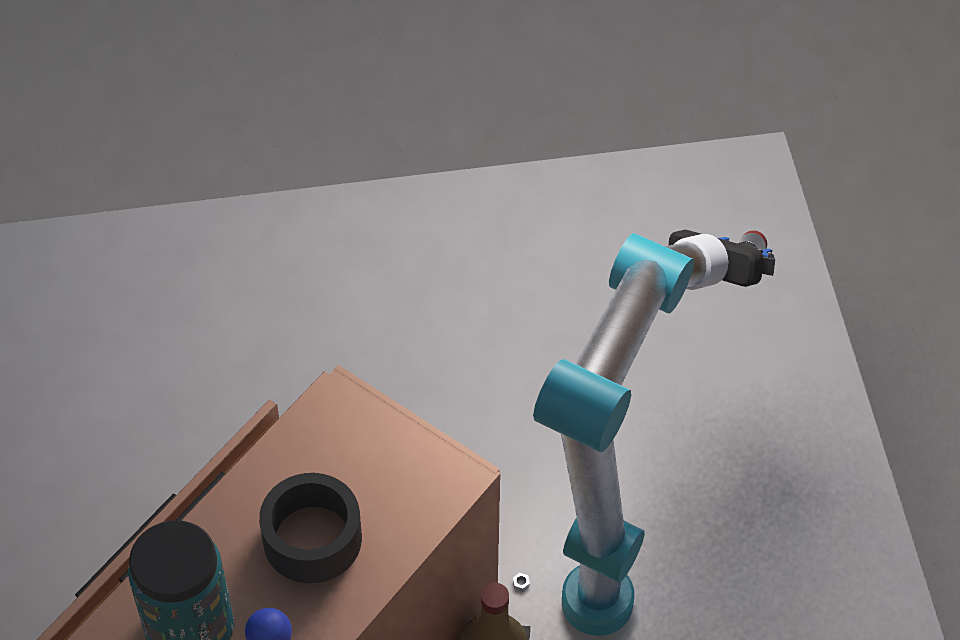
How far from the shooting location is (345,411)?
7.095ft

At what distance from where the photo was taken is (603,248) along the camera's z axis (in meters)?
2.835

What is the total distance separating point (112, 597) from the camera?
2044mm

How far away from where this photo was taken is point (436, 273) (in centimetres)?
280.9

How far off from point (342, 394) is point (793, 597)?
2.268ft

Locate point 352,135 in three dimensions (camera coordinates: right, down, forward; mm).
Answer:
(-257, -371, 4101)

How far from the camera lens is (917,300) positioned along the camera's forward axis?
387.1cm

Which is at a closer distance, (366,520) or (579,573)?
(366,520)

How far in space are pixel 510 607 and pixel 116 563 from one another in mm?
528

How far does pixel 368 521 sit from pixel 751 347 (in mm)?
828

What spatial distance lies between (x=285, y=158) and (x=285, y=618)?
2181 mm

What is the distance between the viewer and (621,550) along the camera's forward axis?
7.705 ft

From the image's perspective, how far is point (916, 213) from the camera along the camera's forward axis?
3.992 m

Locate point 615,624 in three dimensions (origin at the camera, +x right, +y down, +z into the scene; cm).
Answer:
(16.4, 37.0, 247.4)

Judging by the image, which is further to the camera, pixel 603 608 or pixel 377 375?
pixel 377 375

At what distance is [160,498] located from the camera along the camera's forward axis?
260.1 centimetres

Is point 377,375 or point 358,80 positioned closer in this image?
point 377,375
